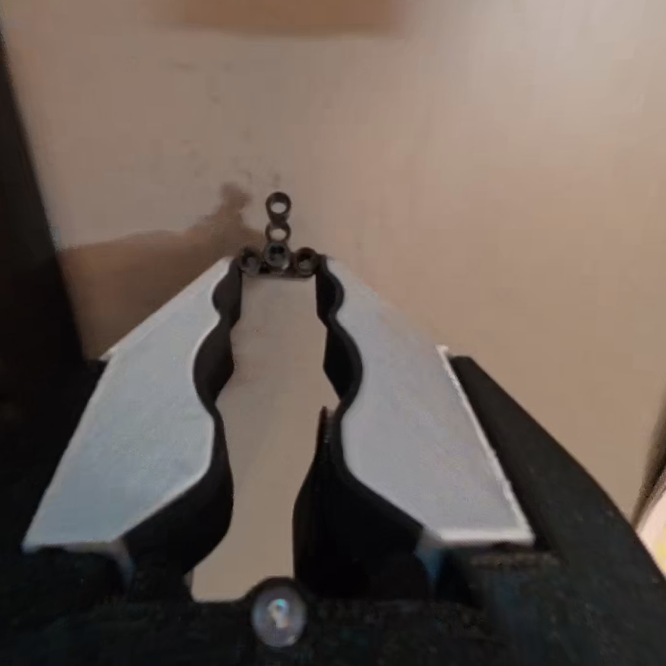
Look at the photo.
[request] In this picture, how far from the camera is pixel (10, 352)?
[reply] The estimated depth of pixel (10, 352) from the camera is 0.160 m.
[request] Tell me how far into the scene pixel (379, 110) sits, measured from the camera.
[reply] The range from the camera to pixel (379, 110) is 0.152 m.
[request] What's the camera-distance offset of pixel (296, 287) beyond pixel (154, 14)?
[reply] Taking pixel (154, 14) as the reference, pixel (296, 287) is farther away by 0.051 m.
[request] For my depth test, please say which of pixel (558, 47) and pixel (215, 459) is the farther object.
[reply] Between pixel (215, 459) and pixel (558, 47), the one that lies farther from the camera is pixel (558, 47).
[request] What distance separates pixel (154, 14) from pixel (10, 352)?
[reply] Between pixel (154, 14) and pixel (10, 352), the distance is 0.123 m.
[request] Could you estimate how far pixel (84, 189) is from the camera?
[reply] Pixel (84, 189) has a depth from the camera of 0.153 m.
